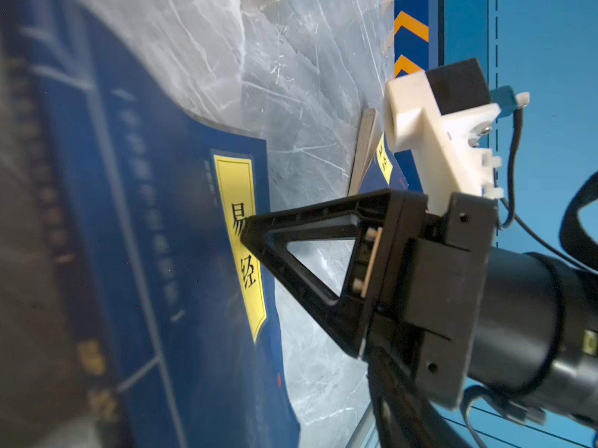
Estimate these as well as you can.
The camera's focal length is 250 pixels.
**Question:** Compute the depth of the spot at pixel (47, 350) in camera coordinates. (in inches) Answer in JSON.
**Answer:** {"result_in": 3.3}

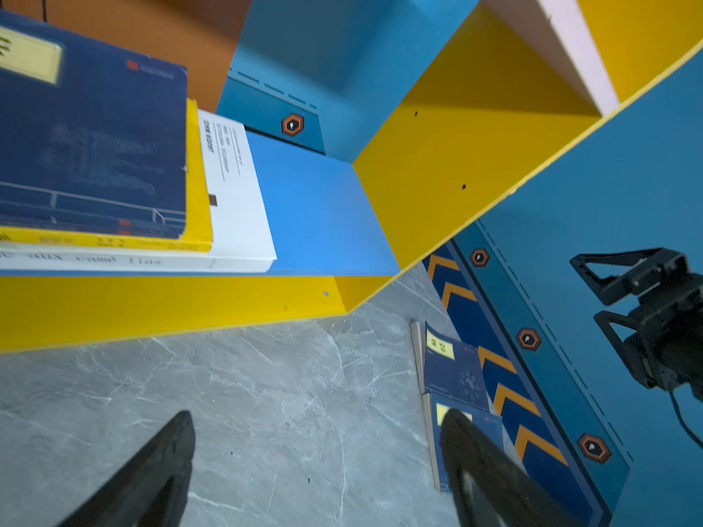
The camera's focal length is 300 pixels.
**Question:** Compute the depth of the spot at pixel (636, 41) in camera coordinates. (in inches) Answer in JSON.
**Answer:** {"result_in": 10.6}

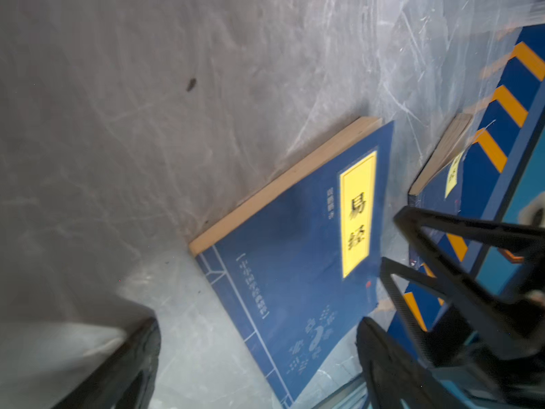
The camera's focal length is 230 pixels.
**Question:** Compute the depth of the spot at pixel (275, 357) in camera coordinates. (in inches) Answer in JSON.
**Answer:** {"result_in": 6.2}

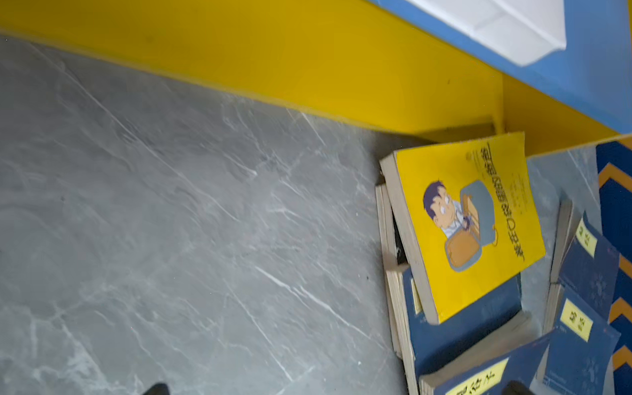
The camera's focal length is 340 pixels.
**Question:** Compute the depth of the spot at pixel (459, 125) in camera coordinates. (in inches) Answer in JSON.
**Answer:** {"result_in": 15.0}

